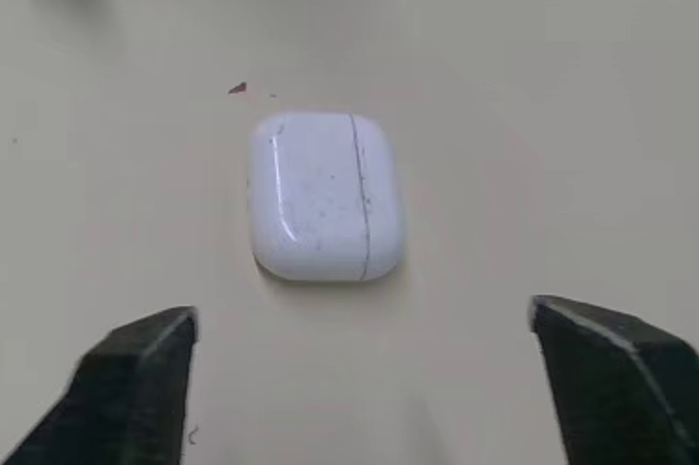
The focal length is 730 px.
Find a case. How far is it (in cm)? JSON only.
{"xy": [328, 193], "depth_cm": 20.9}
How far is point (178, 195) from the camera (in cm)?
20.9
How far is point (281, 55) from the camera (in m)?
0.239
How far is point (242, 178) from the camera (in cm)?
21.6
